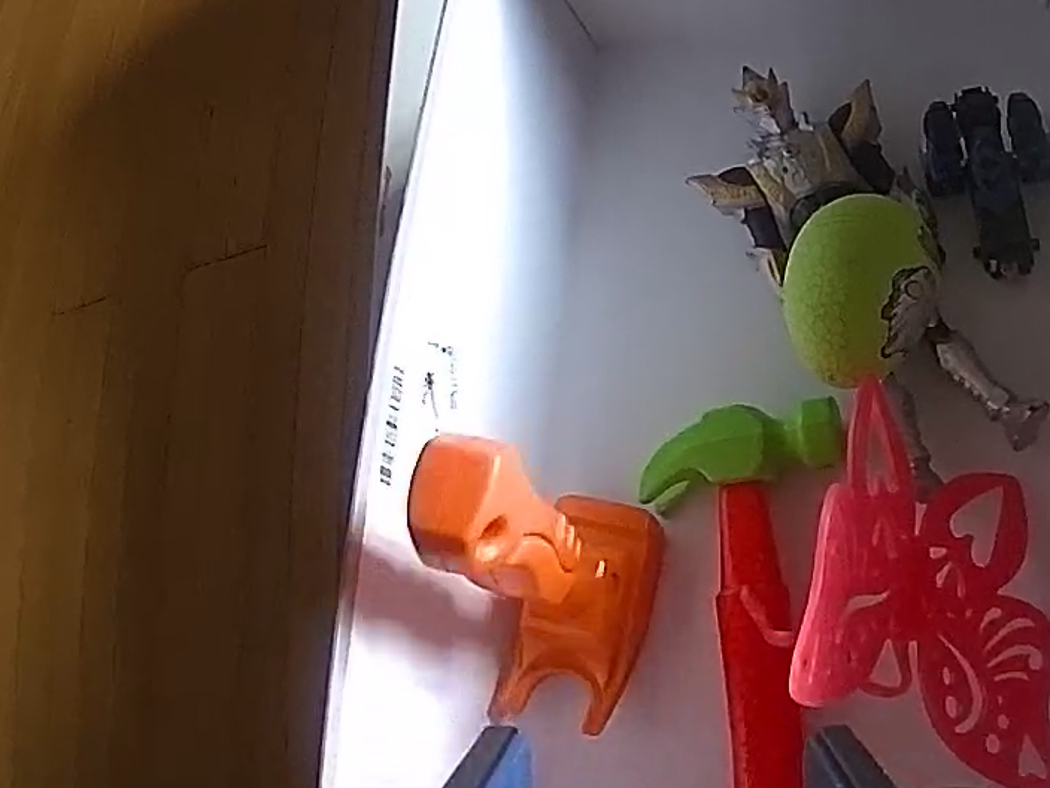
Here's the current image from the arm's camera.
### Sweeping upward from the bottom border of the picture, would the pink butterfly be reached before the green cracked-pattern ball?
Yes

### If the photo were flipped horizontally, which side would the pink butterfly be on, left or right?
Left

